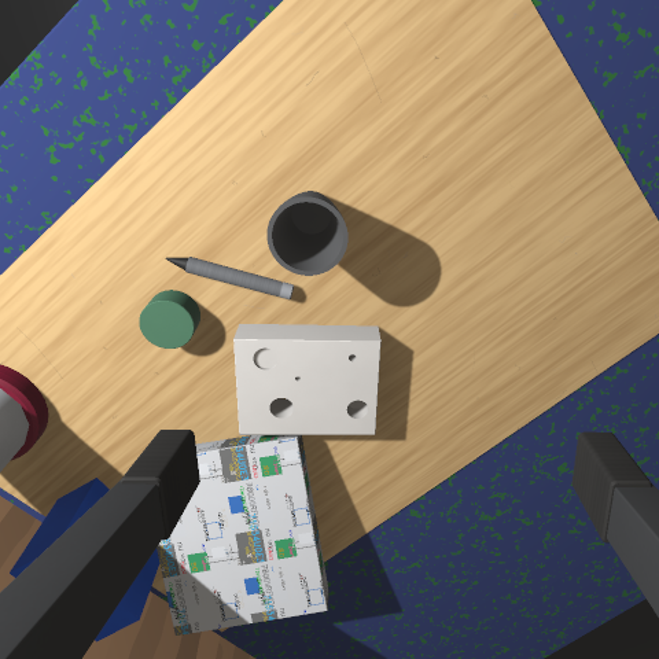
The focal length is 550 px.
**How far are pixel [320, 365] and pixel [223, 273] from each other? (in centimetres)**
10.5 centimeters

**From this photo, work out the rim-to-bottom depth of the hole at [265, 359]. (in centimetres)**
0.3 centimeters

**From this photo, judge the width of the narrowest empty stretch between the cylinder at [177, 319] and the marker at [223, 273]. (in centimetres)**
2.0 centimeters

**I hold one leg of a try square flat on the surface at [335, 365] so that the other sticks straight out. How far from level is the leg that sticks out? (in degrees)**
90°

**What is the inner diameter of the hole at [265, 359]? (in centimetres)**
2.0 centimeters

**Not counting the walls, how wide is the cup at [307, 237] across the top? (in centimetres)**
4.6 centimeters

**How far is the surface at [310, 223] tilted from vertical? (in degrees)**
90°

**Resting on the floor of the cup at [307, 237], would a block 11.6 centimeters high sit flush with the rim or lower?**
no

